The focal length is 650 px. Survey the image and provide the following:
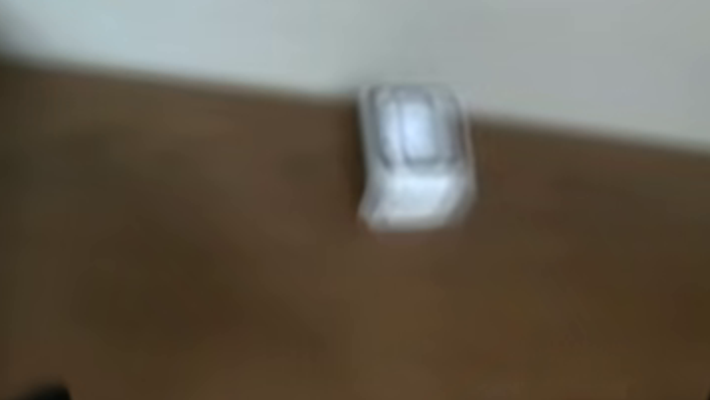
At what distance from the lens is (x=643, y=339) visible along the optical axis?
2.191ft

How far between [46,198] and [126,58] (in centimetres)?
16.3

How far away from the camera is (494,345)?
1.993 feet

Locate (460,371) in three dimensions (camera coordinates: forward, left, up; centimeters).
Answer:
(58.1, -9.6, -15.4)

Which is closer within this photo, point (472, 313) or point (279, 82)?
point (472, 313)

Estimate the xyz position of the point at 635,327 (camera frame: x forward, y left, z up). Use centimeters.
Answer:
(67.3, -29.8, -13.5)

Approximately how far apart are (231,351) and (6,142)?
0.890 feet

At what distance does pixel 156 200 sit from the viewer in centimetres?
58.6

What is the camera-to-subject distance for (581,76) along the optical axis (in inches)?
29.13

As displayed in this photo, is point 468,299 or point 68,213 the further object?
point 468,299

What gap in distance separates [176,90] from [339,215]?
0.211 m

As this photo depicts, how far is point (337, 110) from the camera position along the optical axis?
71.8cm

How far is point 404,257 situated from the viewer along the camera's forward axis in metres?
0.633

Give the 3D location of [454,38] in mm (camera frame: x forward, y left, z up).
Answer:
(667, -104, 168)

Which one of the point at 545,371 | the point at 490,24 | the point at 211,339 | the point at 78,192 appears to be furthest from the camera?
the point at 490,24

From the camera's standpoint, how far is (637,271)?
720 millimetres

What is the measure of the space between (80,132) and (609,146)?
631 mm

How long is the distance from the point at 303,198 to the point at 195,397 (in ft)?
0.709

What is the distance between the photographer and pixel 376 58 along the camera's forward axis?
0.676m

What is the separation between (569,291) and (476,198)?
0.459ft

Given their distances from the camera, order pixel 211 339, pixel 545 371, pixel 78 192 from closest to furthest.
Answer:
pixel 211 339 → pixel 78 192 → pixel 545 371

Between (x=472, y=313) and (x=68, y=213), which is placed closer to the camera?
(x=68, y=213)

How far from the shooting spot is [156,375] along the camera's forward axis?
19.73 inches
